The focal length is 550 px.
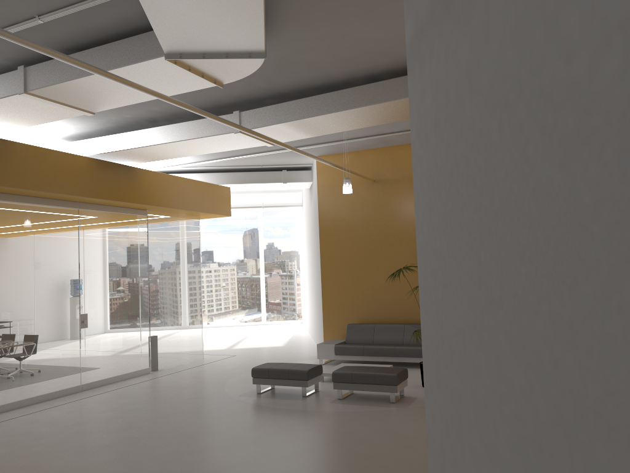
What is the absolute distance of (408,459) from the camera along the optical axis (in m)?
5.43

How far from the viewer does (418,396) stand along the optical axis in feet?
26.4

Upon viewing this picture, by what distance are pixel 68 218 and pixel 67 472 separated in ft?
16.7

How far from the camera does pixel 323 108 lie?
24.7 feet

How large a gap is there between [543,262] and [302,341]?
42.6 ft

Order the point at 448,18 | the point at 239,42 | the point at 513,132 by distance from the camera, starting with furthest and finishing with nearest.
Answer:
the point at 239,42
the point at 448,18
the point at 513,132

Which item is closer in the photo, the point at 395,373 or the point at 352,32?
the point at 352,32

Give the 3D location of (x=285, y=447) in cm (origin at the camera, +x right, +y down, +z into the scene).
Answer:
(-32, 230, 595)

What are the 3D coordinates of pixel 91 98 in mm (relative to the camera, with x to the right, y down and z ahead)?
(-2717, -1678, 6630)

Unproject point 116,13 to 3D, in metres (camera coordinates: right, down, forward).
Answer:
(-1.95, -2.19, 5.35)

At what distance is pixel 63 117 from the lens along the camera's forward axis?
7379 millimetres

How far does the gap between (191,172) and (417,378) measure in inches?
301

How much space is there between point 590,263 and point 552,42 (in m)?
0.89

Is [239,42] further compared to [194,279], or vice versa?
[194,279]

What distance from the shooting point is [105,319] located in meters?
9.99

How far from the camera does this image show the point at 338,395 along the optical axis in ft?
26.4

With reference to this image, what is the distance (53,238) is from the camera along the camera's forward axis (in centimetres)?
909

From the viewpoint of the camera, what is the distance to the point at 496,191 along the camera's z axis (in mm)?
2734

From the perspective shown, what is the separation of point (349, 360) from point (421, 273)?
7676mm

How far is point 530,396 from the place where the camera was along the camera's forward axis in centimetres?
245

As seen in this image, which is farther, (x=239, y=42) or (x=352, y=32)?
(x=352, y=32)

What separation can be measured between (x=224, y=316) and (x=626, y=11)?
62.6ft

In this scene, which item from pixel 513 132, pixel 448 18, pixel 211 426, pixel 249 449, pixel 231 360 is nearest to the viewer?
pixel 513 132
